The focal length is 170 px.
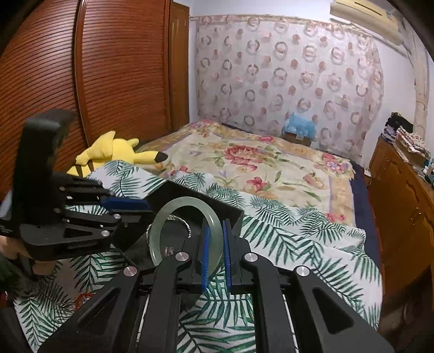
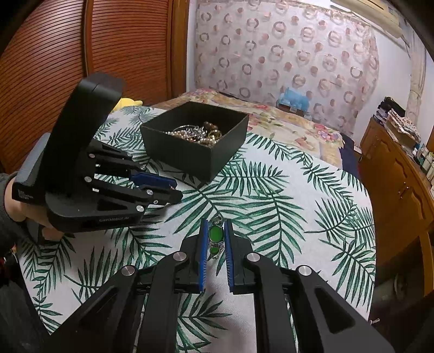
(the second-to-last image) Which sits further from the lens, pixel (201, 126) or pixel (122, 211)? Pixel (201, 126).
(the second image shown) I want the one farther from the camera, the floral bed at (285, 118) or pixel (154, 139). The floral bed at (285, 118).
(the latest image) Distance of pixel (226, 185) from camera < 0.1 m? No.
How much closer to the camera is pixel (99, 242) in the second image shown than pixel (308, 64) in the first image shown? 1.087 m.
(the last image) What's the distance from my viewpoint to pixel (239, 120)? 0.272 m.
